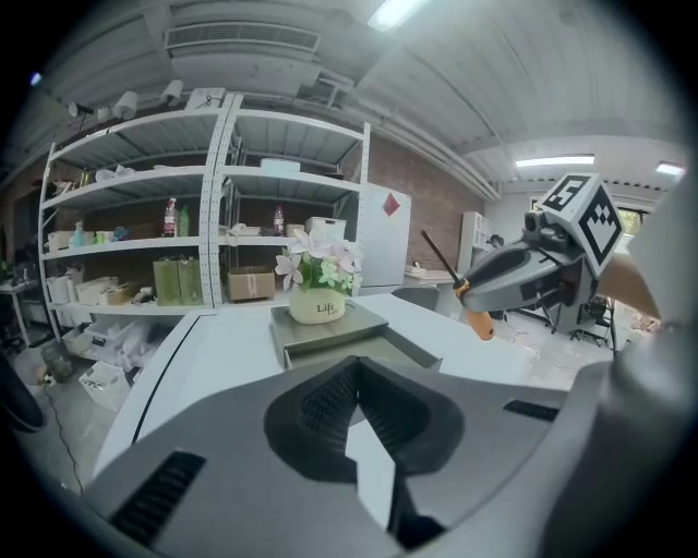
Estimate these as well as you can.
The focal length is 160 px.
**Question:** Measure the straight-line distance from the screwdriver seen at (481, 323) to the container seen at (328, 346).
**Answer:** The vector from the screwdriver seen at (481, 323) to the container seen at (328, 346) has a length of 268 millimeters.

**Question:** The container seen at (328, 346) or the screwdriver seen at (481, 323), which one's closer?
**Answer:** Of the container seen at (328, 346) and the screwdriver seen at (481, 323), the one nearer the lens is the screwdriver.

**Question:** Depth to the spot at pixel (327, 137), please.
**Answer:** The spot at pixel (327, 137) sits 1045 millimeters from the camera.

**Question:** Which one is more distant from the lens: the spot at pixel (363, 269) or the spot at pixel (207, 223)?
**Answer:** Between the spot at pixel (363, 269) and the spot at pixel (207, 223), the more distant from the lens is the spot at pixel (363, 269).

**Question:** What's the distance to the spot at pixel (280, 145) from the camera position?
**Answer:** The range from the camera to the spot at pixel (280, 145) is 1133 millimeters.

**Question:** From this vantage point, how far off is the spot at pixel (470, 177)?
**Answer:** The camera is separated from the spot at pixel (470, 177) by 2347 millimeters.

